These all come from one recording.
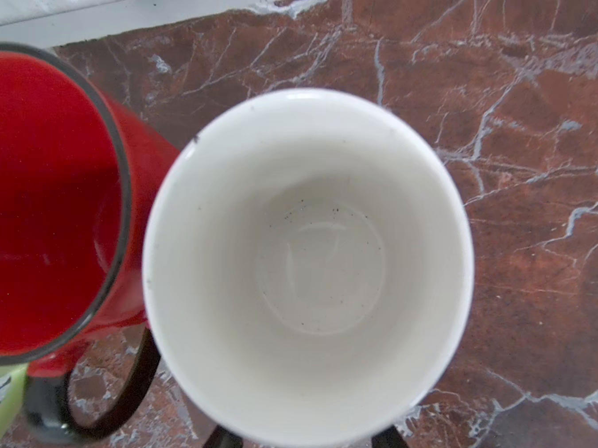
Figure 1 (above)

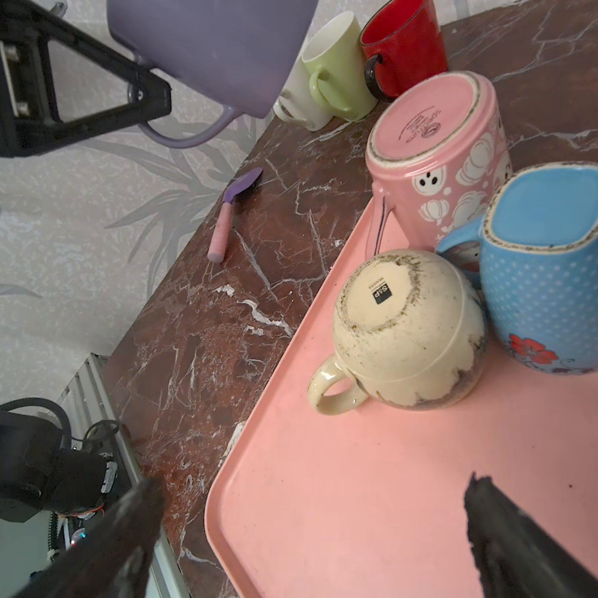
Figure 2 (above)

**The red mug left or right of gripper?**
Right

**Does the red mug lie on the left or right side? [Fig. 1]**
Left

